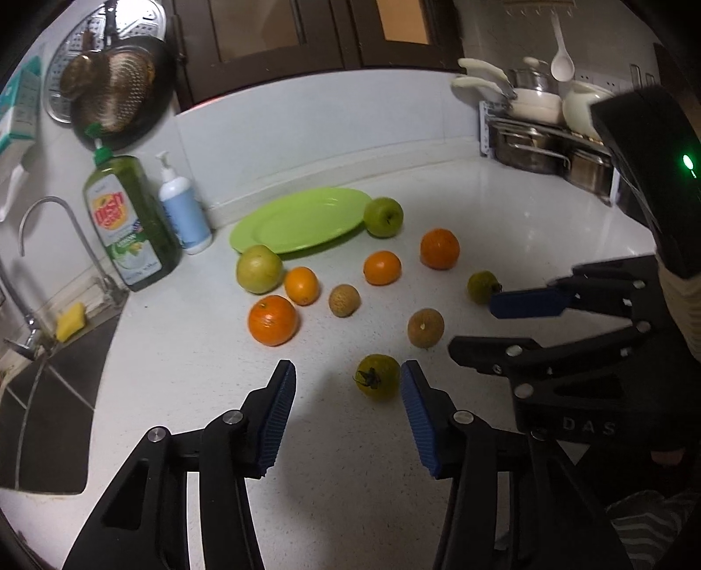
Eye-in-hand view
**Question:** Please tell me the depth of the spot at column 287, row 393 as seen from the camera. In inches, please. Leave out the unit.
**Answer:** 4.1

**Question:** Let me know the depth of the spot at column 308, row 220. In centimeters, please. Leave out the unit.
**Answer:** 40.0

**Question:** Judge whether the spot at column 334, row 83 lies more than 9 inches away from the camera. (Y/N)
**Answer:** Y

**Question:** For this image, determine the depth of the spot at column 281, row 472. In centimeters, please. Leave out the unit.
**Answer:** 13.8

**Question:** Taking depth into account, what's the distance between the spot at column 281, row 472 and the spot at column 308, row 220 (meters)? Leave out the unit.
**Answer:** 0.348

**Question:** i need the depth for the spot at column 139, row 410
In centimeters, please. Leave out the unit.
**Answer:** 18.0

